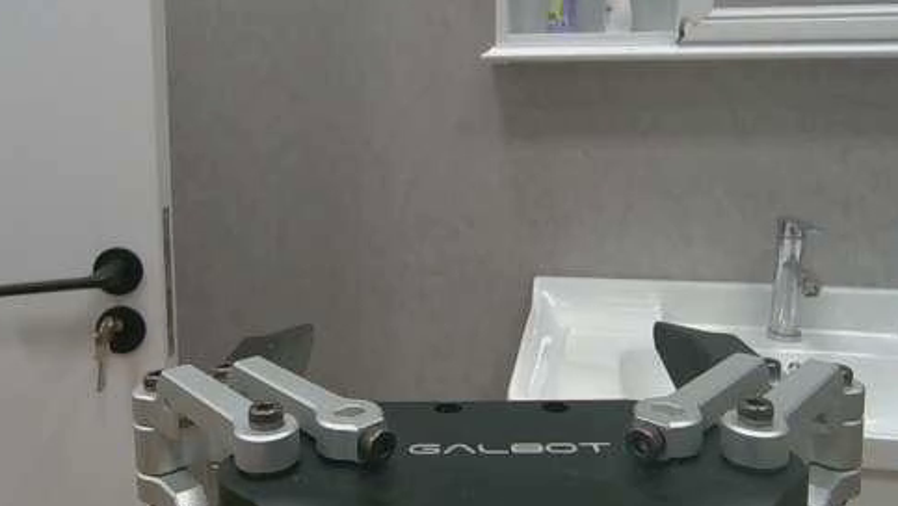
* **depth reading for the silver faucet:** 111.0 cm
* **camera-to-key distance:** 76.7 cm
